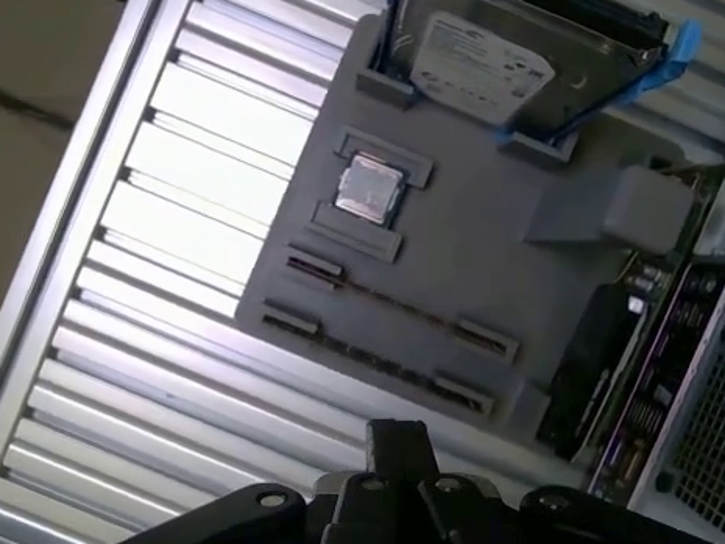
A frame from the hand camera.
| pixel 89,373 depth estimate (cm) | 37.9 |
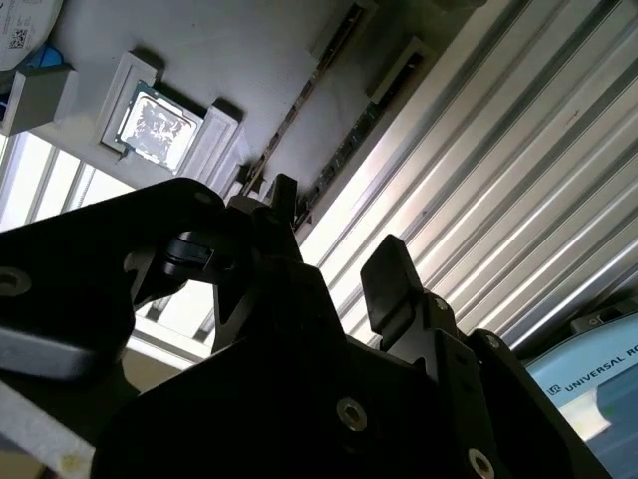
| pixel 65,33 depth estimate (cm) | 19.8 |
